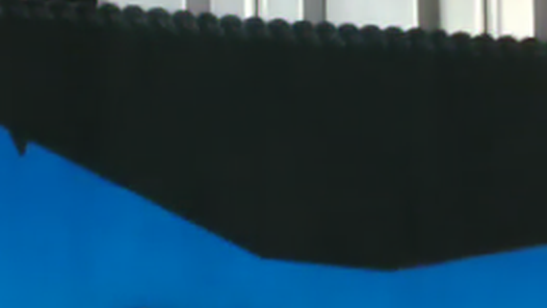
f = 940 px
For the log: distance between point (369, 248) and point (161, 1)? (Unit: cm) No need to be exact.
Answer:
About 11 cm apart.
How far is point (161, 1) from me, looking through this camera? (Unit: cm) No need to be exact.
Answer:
Somewhere near 32 cm.
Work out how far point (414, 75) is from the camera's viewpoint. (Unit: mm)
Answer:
Somewhere near 323 mm.
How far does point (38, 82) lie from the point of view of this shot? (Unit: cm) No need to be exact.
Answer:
32 cm, roughly.
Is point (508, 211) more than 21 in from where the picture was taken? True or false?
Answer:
False
